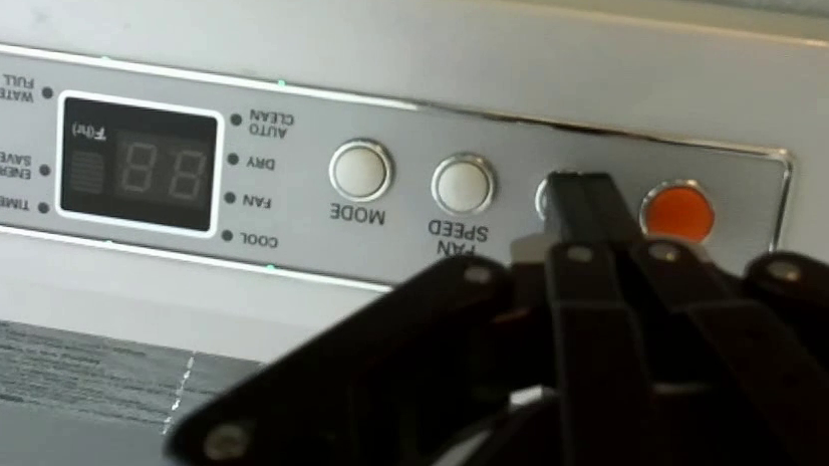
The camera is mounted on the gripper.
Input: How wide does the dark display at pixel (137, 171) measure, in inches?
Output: 1.5 in
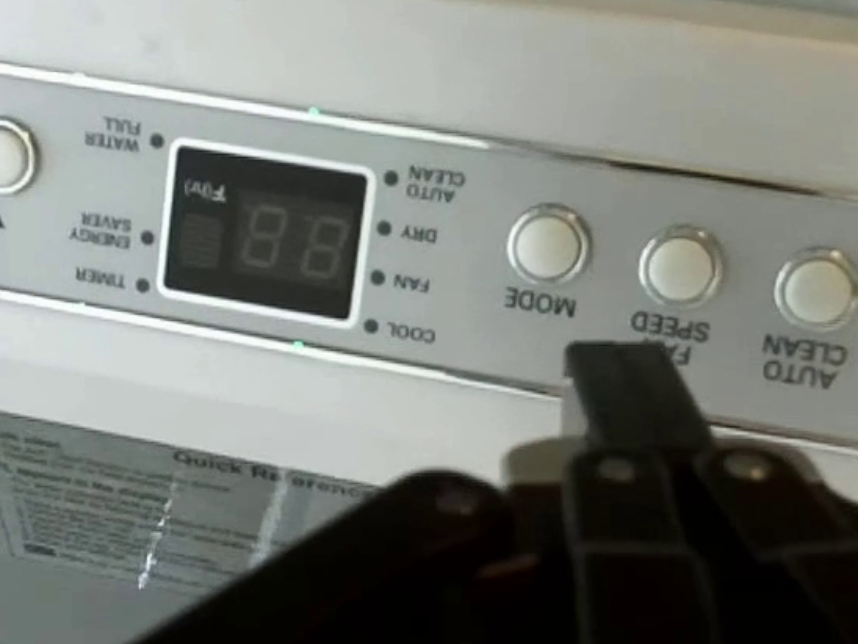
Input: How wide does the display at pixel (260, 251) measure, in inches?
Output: 1.6 in
